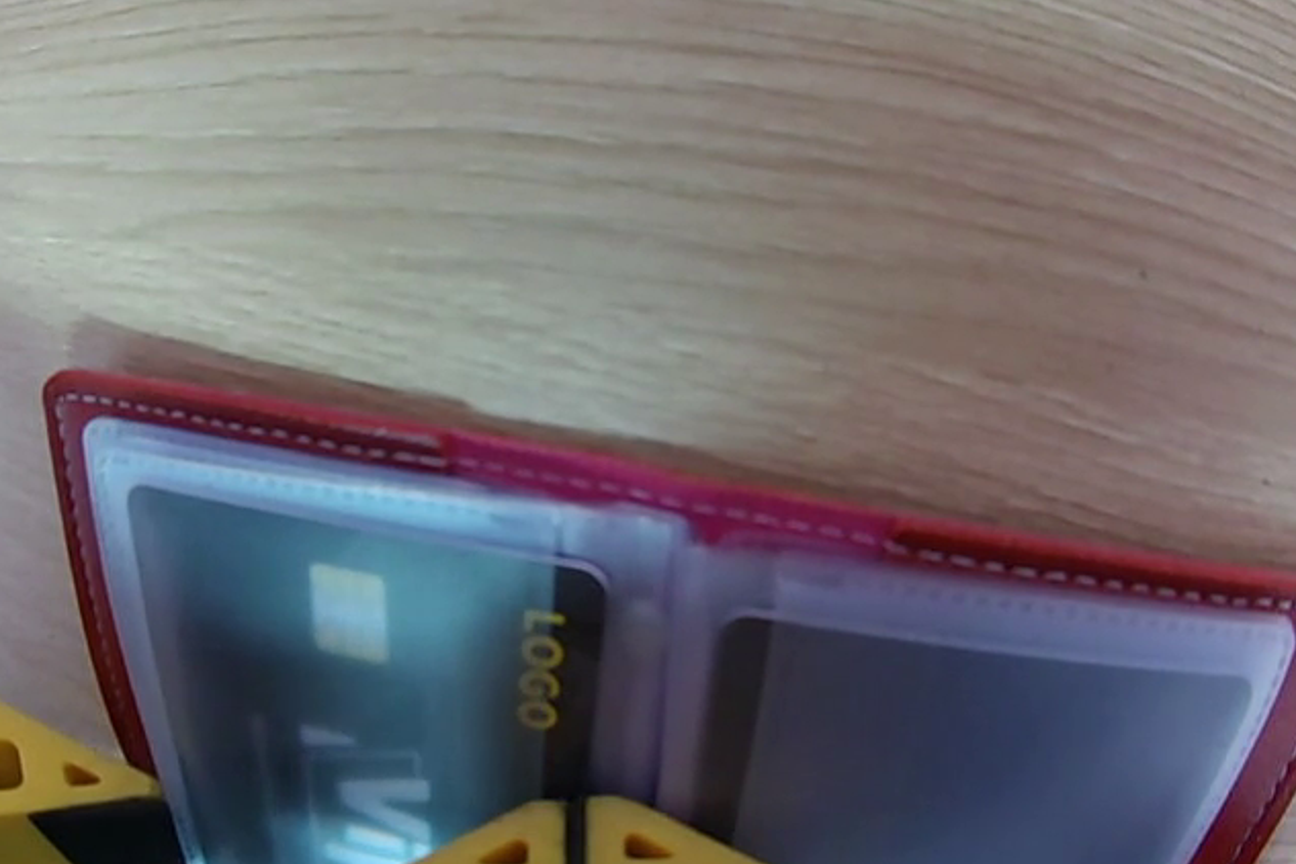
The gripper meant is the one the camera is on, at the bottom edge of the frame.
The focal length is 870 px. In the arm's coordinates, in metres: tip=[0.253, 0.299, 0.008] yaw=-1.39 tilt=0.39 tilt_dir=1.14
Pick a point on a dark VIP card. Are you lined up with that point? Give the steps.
Dark VIP card: pixel (394, 686)
Where the gripper would land: (596, 816)
Offset right in the image ≈ -0.020 m
Offset up in the image ≈ 0.020 m
Image right, in the arm's axes = (cos(yaw), sin(yaw)) = (cos(-1.39), sin(-1.39)) = (0.180, -0.984)
Image up, in the arm's axes = (-sin(yaw), cos(yaw)) = (0.984, 0.180)
Move = offset right × image right + offset up × image up = -0.020 × (0.180, -0.984) + 0.020 × (0.984, 0.180) = (0.016, 0.023) m
Target = tip + move = (0.253, 0.299) + (0.016, 0.023) = (0.269, 0.322) m
Distance to move = √(0.016² + 0.023²) = 0.028 m
Lined up (within 0.02 m)? 0.028 ≥ 0.02, so no
